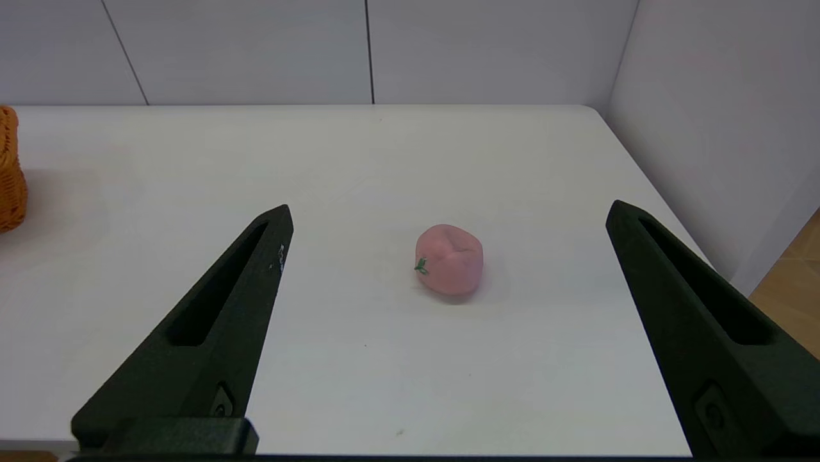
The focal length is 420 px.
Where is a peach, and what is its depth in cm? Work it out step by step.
Position in the image: (448, 260)
Endpoints: (415, 253), (483, 268)
Size in the image = √((483 - 415)² + (268 - 253)²) = 70 px
Actual size ≈ 5.3 cm
Depth = focal length × actual size / size in the image = 420 × 5.3 / 70 = 31.8 cm
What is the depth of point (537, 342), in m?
0.30
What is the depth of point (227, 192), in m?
0.47
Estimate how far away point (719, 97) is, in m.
0.41
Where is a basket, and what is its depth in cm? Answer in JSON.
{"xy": [9, 169], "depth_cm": 40.0}
